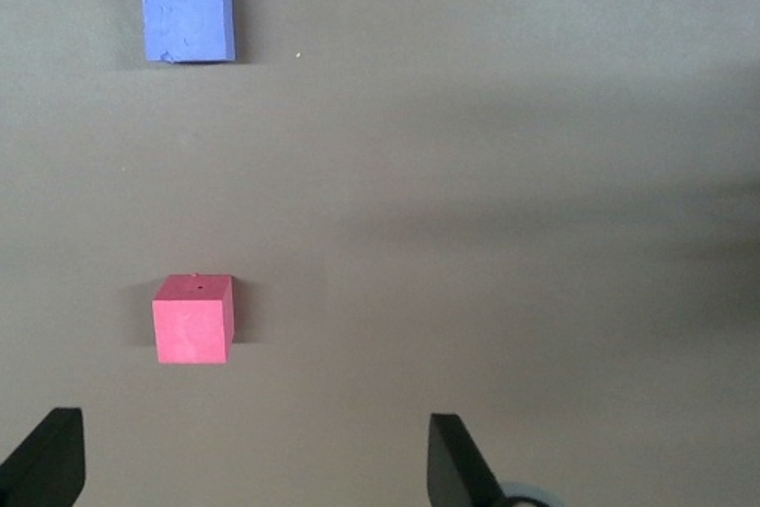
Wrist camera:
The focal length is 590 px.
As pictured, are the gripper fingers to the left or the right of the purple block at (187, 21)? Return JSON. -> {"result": "right"}
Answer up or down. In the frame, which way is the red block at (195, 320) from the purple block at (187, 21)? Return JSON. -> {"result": "down"}
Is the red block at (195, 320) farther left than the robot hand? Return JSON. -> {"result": true}
